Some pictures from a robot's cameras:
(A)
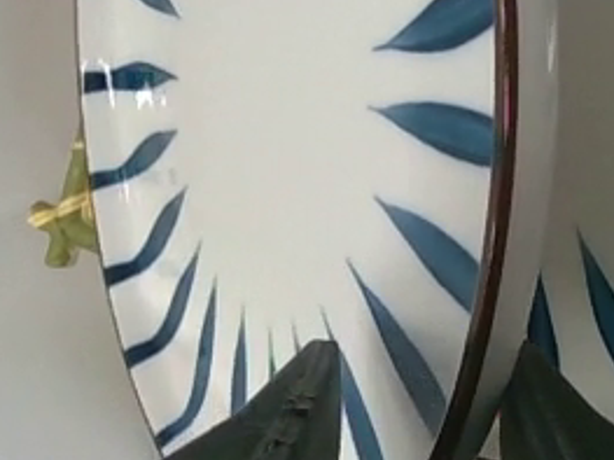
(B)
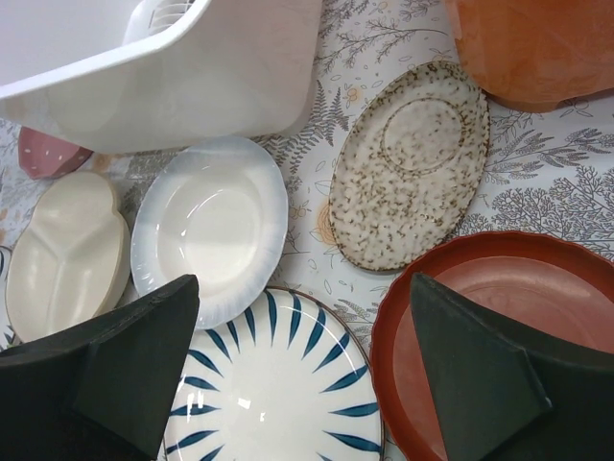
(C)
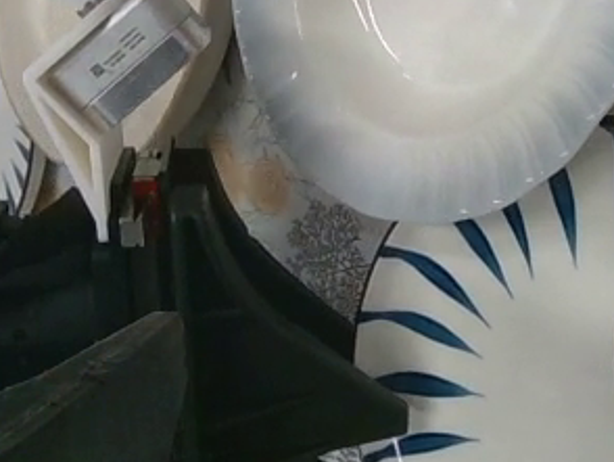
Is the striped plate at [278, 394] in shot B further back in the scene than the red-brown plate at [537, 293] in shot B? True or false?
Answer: True
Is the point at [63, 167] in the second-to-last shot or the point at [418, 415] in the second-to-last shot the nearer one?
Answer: The point at [418, 415] in the second-to-last shot
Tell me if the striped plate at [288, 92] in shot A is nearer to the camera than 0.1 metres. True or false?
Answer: False
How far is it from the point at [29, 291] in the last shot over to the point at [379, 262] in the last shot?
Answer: Roughly 0.128 metres
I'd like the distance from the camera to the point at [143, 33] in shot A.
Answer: Roughly 0.228 metres
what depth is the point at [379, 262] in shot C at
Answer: Roughly 0.319 metres
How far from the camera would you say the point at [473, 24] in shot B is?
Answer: Roughly 0.212 metres
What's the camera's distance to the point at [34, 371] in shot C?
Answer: Roughly 0.252 metres
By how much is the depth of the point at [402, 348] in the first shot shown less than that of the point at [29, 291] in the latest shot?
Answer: 0.094 metres
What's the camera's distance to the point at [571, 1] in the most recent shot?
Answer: Roughly 0.245 metres
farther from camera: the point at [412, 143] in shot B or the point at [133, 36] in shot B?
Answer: The point at [133, 36] in shot B
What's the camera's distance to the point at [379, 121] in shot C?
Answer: Roughly 0.291 metres
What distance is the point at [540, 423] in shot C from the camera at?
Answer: Roughly 0.278 metres
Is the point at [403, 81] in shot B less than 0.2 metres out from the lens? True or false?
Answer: False
